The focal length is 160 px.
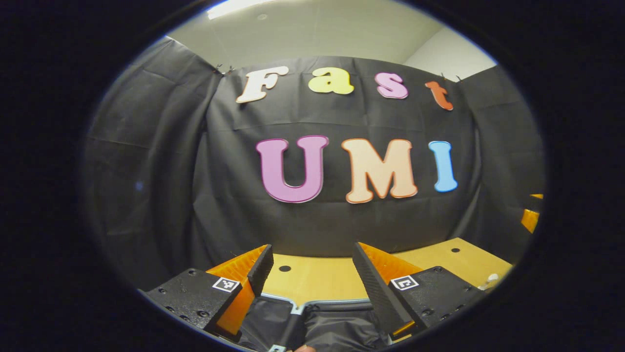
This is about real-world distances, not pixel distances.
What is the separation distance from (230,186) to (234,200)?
7.8 centimetres

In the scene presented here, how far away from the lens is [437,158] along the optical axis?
57.9 centimetres

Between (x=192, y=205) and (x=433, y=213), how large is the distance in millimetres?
1232

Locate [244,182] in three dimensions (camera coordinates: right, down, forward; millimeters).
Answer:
(-305, 13, 661)

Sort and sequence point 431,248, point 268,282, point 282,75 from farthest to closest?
point 282,75 → point 431,248 → point 268,282

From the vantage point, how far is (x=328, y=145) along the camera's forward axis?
0.628 m

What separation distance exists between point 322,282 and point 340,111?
0.801 meters

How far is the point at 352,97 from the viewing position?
62.8 cm

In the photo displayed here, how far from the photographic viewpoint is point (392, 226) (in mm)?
604

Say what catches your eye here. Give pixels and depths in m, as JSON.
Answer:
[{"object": "table", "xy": [318, 278], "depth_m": 0.487}]

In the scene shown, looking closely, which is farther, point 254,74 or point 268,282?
point 254,74

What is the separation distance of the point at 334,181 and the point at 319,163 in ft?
0.341

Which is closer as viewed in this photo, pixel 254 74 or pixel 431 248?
pixel 431 248

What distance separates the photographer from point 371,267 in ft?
0.281

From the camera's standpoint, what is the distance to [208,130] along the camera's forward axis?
66.9cm

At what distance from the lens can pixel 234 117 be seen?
0.676m

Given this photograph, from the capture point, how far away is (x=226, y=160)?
66.8 centimetres

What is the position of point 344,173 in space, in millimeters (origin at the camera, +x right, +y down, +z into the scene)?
(134, -27, 621)
